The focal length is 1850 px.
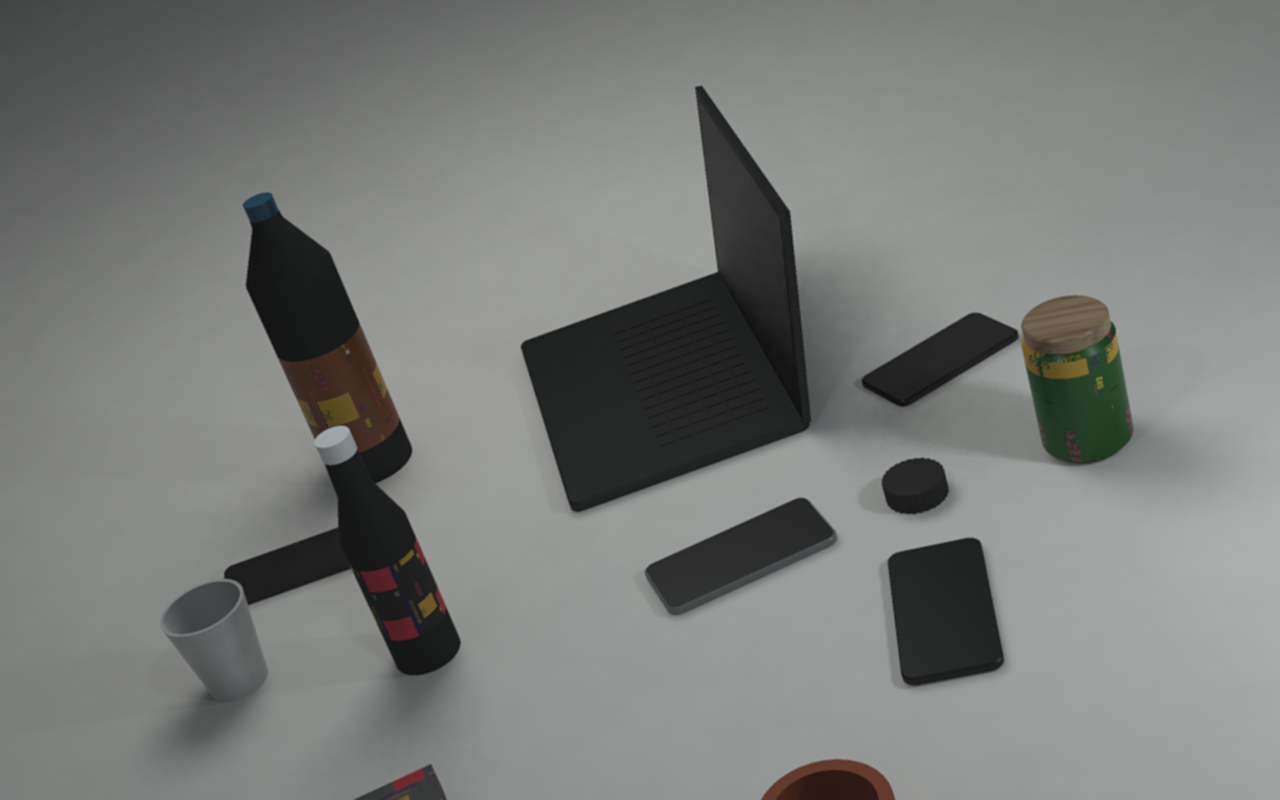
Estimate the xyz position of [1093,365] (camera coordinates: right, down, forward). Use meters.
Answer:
(0.371, -0.028, 1.511)

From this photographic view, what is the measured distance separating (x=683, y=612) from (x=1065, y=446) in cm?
35.1

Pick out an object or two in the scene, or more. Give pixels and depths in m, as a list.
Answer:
- bottle (387, 562): 1.523 m
- cup (217, 638): 1.586 m

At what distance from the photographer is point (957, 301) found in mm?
1850

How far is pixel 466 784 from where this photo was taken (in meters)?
1.447

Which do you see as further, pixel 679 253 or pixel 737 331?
pixel 679 253

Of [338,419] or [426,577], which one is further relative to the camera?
[338,419]

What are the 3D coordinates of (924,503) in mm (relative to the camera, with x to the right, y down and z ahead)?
(241, 88, 1569)

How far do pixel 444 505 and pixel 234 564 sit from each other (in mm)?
214

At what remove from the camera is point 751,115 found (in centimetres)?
239.1

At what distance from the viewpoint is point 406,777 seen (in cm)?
143.0

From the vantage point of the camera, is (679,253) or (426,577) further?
(679,253)

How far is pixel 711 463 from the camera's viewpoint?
1726 millimetres

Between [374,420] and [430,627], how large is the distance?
34.5 centimetres

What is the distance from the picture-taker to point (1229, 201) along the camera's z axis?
1862 mm

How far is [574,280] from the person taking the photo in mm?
2136

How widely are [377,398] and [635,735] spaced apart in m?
0.553

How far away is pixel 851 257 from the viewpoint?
6.532 feet
